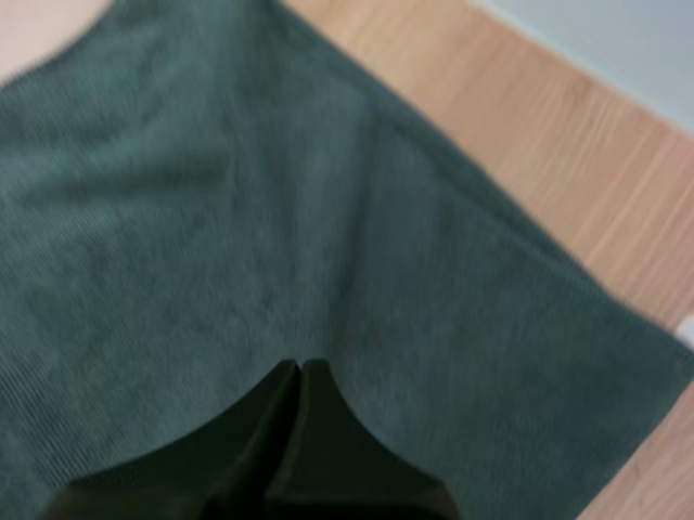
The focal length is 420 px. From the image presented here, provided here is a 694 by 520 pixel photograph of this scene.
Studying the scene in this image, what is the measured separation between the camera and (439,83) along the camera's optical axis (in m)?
0.23

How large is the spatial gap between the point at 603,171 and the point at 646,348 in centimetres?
8.9

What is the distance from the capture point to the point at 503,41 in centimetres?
22.7

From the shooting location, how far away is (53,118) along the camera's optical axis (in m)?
0.25

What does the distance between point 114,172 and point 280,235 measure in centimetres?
10.4

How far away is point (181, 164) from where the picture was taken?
0.771ft

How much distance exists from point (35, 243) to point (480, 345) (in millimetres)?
247

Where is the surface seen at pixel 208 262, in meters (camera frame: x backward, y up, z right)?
(-0.226, 0.000, -0.076)

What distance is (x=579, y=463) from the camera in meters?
0.20

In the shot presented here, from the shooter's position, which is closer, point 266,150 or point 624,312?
point 624,312

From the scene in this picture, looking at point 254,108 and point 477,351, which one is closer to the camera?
point 477,351

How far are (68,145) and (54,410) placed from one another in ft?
0.48

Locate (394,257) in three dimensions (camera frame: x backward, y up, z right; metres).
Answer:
(-0.217, 0.003, 0.022)

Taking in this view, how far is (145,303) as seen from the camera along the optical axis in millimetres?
226

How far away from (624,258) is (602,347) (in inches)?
1.78

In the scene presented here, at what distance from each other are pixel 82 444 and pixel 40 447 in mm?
23

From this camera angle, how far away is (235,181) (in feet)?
0.76

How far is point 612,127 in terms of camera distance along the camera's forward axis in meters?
0.21

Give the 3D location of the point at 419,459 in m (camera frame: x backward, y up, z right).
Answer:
(-0.203, -0.095, 0.033)

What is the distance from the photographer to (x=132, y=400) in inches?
8.57
